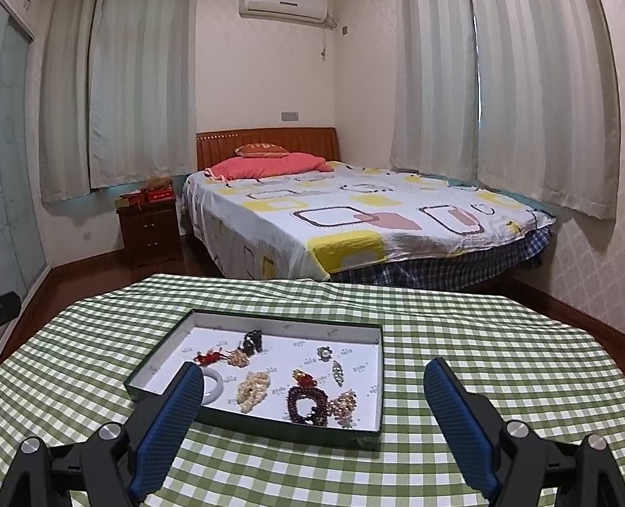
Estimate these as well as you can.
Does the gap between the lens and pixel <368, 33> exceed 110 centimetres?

yes

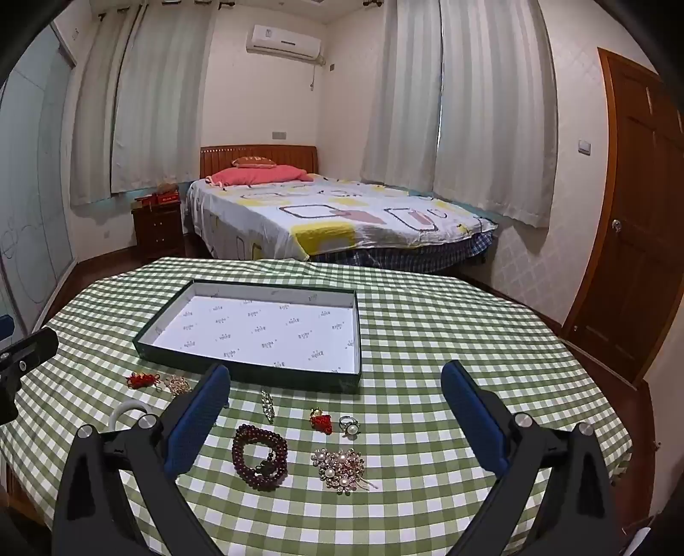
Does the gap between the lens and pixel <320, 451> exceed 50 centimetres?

no

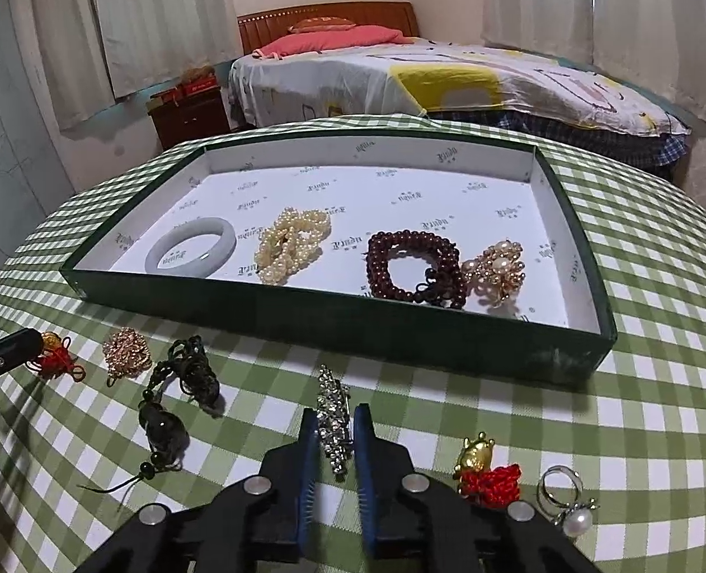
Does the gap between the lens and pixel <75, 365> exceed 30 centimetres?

no

